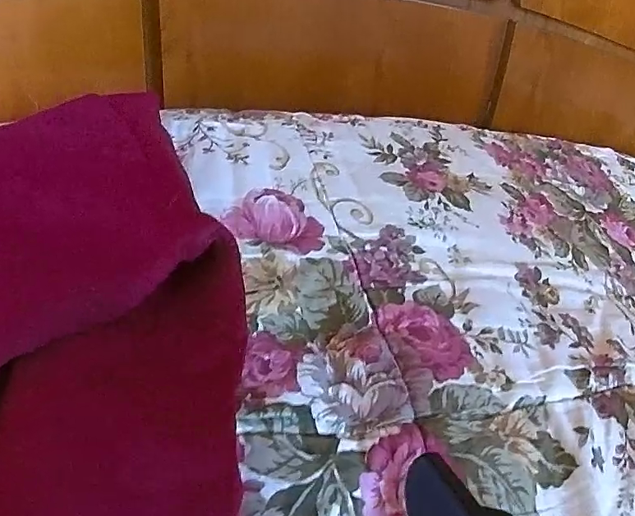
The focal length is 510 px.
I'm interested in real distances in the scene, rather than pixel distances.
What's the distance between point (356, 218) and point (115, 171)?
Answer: around 169 mm
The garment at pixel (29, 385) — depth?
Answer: around 170 mm
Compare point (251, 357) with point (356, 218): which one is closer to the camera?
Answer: point (251, 357)
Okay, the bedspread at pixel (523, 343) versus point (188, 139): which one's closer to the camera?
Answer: the bedspread at pixel (523, 343)
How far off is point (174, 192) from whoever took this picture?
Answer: around 299 mm
